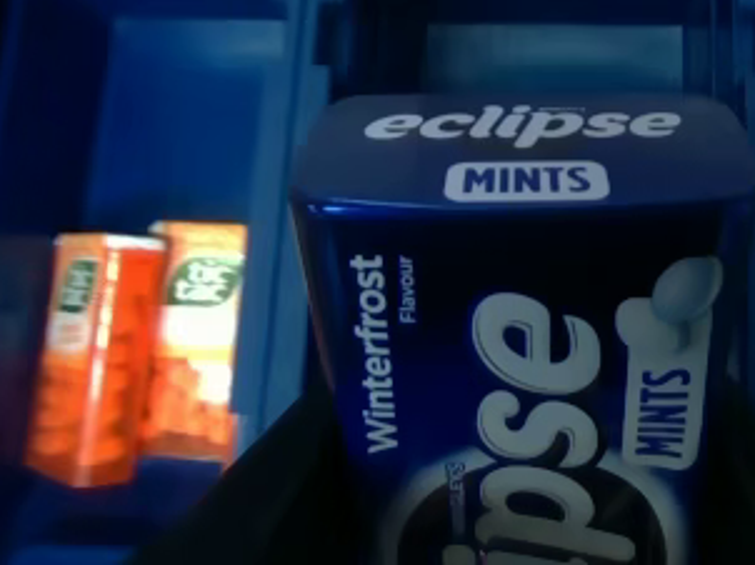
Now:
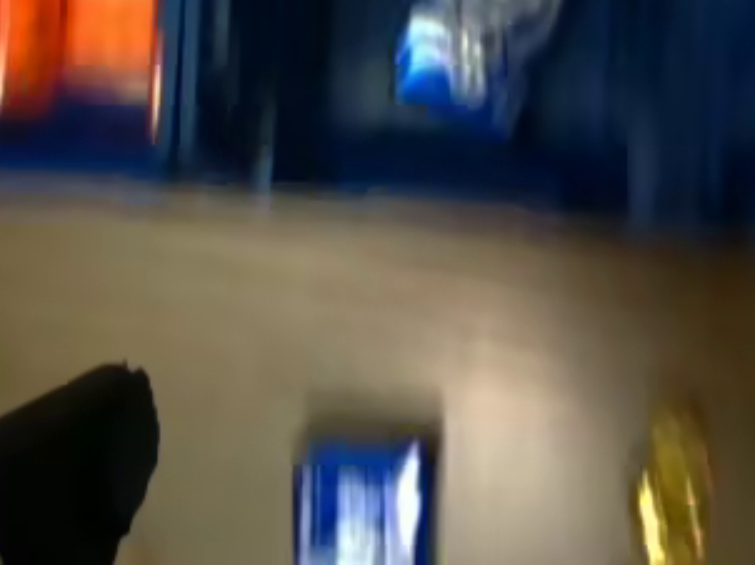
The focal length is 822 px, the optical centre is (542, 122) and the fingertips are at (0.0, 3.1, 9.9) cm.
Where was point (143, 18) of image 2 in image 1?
[223, 389]
